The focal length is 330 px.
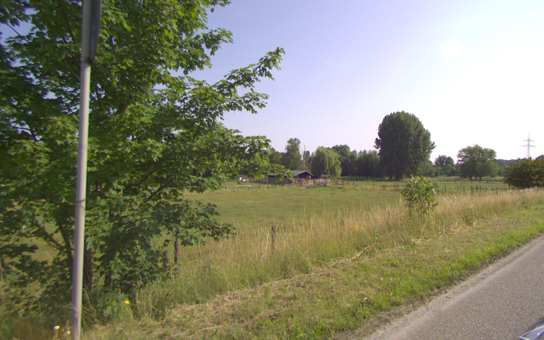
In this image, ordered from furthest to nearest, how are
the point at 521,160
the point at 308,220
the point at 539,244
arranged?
the point at 521,160 > the point at 308,220 > the point at 539,244

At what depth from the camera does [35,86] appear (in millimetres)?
4432

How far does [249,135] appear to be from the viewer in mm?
3833

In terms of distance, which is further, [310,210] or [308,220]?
[310,210]

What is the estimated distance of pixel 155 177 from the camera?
5.83 metres

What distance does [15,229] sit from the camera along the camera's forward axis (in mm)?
4828

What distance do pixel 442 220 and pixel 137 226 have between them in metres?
17.3

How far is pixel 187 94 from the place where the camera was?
452cm

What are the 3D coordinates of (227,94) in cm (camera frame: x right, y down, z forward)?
(-73, -117, 530)

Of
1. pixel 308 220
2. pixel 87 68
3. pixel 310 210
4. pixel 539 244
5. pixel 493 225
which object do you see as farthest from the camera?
pixel 310 210

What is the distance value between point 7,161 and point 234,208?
26.9 m

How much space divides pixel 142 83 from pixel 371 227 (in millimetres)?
6052

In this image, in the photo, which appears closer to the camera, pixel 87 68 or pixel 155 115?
pixel 87 68

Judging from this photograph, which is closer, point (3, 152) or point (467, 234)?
point (3, 152)

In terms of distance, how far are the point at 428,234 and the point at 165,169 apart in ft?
22.8

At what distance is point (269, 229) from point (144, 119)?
1460cm

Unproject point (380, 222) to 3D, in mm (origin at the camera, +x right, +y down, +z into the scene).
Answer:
(2552, 1196, 7835)

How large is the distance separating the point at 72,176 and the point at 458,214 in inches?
449

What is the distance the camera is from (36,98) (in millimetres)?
5105

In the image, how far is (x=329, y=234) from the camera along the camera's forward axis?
16081 mm

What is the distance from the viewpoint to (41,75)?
4924 millimetres

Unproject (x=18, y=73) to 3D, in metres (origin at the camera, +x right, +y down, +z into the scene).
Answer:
(-3.87, -1.42, 4.96)

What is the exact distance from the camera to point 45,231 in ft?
16.1
